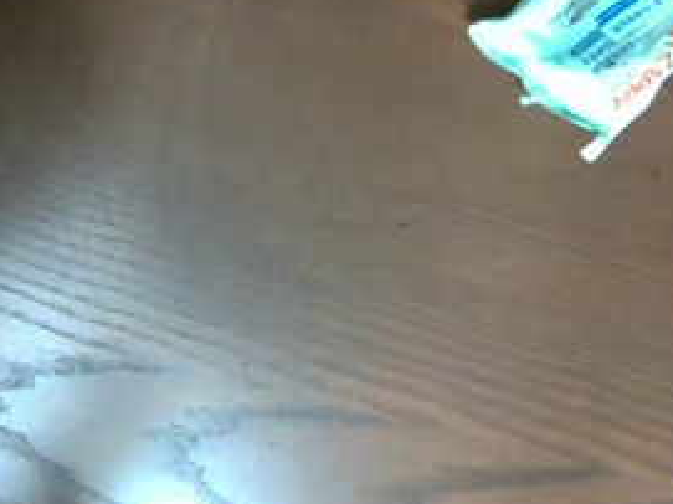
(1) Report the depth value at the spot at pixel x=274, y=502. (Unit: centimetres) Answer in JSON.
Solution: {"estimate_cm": 38.2}
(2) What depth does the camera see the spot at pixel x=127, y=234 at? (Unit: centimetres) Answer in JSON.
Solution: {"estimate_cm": 34.4}
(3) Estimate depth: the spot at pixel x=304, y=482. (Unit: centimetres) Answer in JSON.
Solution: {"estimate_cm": 38.3}
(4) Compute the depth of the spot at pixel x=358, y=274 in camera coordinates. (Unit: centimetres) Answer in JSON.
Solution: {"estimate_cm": 36.8}
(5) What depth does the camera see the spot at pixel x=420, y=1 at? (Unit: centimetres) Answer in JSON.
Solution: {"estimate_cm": 34.7}
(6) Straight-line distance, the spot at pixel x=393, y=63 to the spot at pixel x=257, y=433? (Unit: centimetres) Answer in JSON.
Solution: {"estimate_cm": 17.7}
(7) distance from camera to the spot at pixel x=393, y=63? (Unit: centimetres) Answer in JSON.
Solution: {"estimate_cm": 35.1}
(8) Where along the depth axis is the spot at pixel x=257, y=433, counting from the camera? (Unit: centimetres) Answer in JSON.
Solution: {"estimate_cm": 37.4}
